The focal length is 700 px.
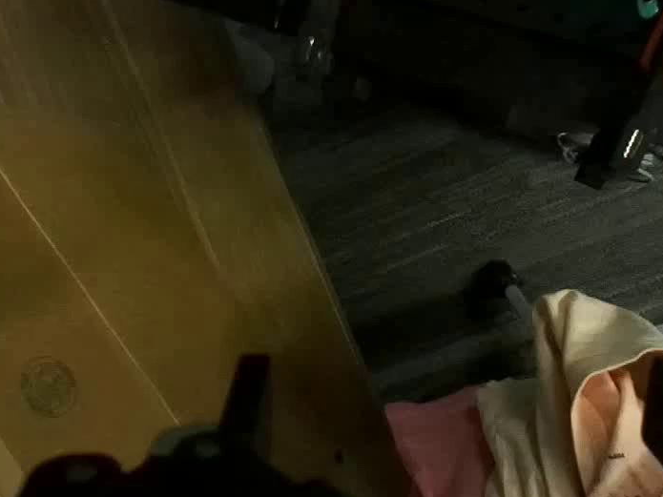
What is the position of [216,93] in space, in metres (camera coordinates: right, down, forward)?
(-0.128, -0.172, 0.788)

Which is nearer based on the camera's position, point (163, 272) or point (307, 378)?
point (163, 272)

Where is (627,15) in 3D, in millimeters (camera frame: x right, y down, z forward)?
(194, -153, 469)

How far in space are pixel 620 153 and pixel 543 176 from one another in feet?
3.31

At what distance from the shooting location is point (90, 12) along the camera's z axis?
80.9cm

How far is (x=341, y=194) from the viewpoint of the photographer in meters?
1.51

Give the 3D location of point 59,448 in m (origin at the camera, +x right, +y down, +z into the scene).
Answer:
(-0.223, 0.165, 0.567)

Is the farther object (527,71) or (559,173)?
(559,173)

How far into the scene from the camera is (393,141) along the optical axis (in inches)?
58.13

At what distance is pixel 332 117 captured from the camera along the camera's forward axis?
4.919 ft

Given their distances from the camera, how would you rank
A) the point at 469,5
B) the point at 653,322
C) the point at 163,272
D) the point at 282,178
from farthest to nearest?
1. the point at 653,322
2. the point at 282,178
3. the point at 163,272
4. the point at 469,5

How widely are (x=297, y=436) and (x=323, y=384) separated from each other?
0.08 metres

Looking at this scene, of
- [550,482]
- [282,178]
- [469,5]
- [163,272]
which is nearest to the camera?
[550,482]

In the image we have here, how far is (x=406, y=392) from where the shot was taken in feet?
5.00

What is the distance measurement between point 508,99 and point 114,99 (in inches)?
19.36

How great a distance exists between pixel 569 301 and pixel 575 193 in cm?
101.6

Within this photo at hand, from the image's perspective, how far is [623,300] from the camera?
55.53 inches

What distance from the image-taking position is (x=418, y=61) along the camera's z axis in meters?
0.51

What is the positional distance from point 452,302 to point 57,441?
103.6cm

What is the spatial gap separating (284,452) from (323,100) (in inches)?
38.13

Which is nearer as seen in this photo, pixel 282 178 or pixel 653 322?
pixel 282 178

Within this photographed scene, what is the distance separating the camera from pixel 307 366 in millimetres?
793

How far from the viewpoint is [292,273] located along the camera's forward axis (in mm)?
788
